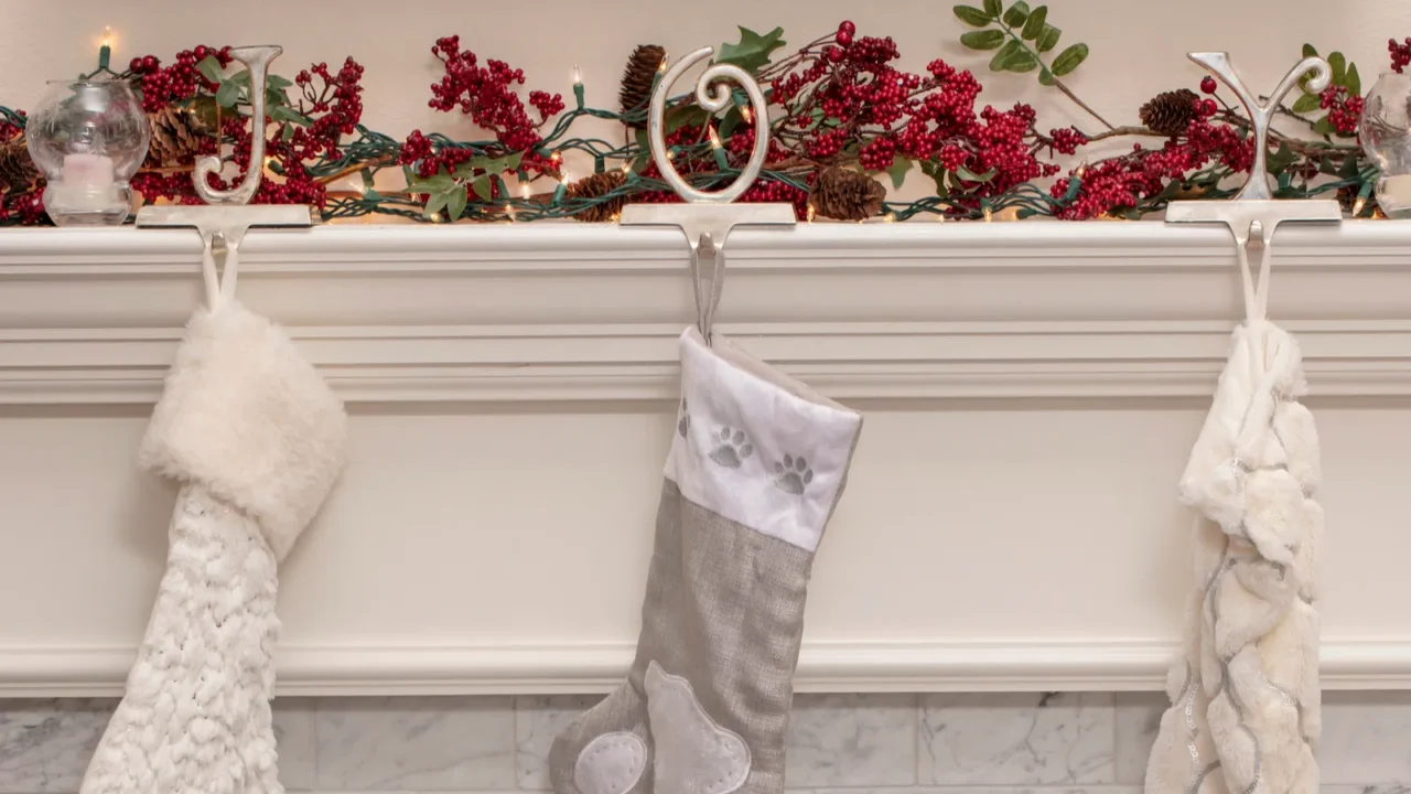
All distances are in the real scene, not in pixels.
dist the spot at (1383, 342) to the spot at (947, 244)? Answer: 0.44 meters
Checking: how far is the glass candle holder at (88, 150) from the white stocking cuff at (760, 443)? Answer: 0.70 meters
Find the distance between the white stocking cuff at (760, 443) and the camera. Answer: 1.32 meters
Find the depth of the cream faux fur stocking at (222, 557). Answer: 1.33 meters
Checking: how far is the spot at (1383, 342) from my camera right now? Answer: 1.38 meters
